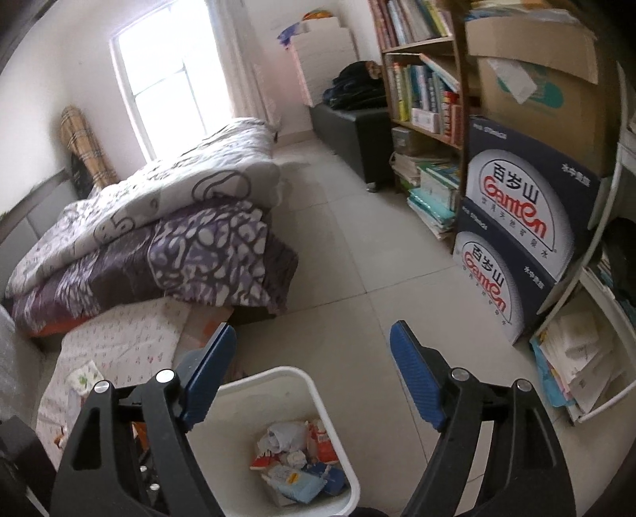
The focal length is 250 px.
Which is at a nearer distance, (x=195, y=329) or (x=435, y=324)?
(x=195, y=329)

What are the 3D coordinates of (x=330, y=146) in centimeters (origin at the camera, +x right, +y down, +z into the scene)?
(12.8, -85.2, 164.7)

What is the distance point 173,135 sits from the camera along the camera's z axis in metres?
2.04

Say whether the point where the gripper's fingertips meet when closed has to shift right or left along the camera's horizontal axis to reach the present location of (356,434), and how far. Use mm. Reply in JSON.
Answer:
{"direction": "right", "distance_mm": 94}

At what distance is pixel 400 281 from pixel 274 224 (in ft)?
2.13

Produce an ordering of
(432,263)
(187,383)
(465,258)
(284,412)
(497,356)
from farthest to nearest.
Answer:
(432,263) → (465,258) → (497,356) → (284,412) → (187,383)

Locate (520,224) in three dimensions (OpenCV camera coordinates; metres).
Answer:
(0.455, -0.085, 0.390)

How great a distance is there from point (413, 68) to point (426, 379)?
3.177 ft

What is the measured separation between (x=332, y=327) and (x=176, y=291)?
419 mm

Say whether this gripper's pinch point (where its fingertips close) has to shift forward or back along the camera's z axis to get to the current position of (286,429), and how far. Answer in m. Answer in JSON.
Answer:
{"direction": "forward", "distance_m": 0.268}

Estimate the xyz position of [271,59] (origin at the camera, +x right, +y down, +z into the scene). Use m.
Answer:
(-0.386, -1.885, 1.661)

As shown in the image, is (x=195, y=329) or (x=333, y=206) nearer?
(x=195, y=329)

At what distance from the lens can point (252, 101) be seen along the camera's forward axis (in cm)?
187.4

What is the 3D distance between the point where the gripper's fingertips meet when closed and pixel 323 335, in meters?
0.54

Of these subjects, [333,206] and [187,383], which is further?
[333,206]

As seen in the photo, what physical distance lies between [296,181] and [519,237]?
4.177ft

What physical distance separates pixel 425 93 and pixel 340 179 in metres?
0.76

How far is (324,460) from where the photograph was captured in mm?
359

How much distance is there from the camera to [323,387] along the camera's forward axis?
0.53 meters

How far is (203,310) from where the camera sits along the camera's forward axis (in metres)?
0.56

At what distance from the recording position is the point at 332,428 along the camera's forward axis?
0.24m

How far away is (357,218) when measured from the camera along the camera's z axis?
1.01 m

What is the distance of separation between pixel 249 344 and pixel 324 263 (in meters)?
0.37

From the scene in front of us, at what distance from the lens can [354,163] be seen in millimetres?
1180

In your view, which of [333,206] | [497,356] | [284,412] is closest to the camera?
[284,412]

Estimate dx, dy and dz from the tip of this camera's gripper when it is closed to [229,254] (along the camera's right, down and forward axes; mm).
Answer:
(-174, -54, 359)

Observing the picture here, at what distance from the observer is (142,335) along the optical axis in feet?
1.30
